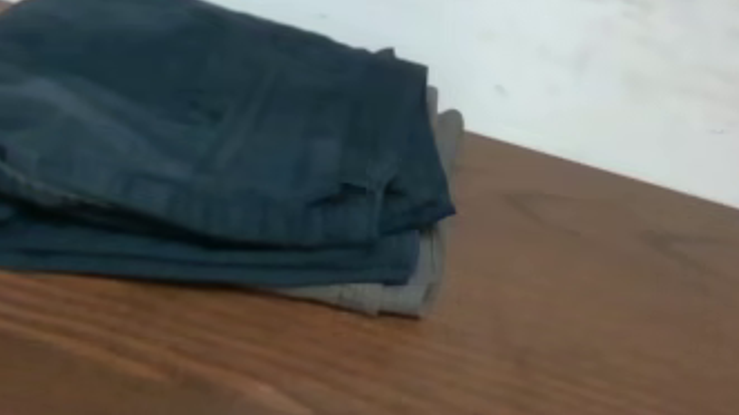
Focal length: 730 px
Find the real distance, not the image one, between pixel (539, 311) and pixel (697, 384).
=> 9.9 cm.
100 cm: is pixel (731, 54) farther than that from the camera? (Y/N)
=> N.
Depth comparison between pixel (519, 369) and pixel (144, 94): which is farther?
=> Pixel (144, 94).
Between pixel (409, 143) and pixel (697, 384), which is at greater depth?
=> Pixel (409, 143).
What is the distance between the camera and pixel (539, 311)?
=> 41.2 cm.
How far does pixel (619, 302) lie from the point of view of this shot?
=> 43.8 cm.
